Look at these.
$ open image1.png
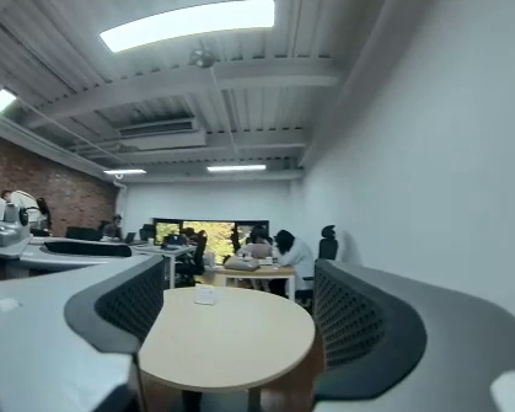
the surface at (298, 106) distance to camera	2.48 meters
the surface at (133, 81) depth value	1.58 meters
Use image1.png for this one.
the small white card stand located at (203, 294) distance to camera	1.07 meters
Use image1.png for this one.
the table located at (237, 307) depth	1.05 meters
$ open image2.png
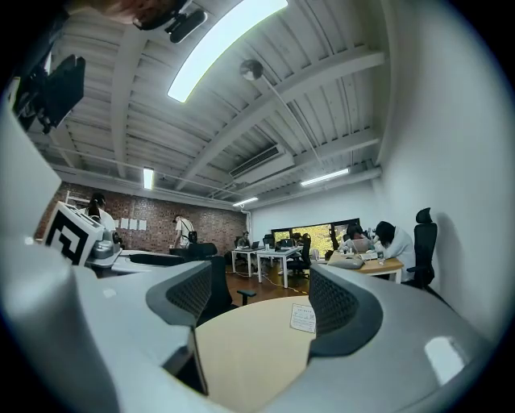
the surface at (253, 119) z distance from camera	1.40 meters
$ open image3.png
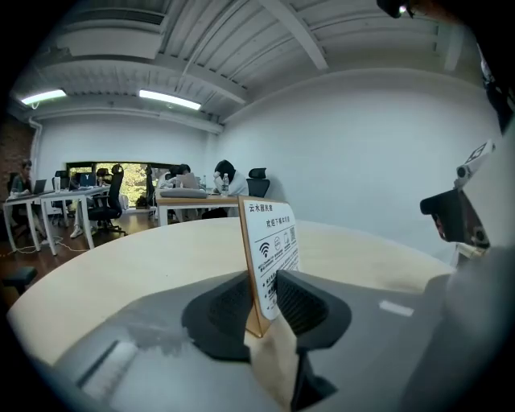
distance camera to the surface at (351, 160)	1.09 meters
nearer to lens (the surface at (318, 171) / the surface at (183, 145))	the surface at (318, 171)
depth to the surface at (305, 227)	0.48 meters
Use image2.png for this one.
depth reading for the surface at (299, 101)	1.36 meters
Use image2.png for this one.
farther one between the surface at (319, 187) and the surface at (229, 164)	the surface at (319, 187)
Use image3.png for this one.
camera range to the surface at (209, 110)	2.63 meters
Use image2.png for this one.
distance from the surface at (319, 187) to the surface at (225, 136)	2.95 meters
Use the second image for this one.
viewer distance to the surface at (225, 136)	1.68 meters
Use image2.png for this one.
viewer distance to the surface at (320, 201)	3.89 meters
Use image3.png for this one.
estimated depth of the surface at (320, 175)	1.34 meters
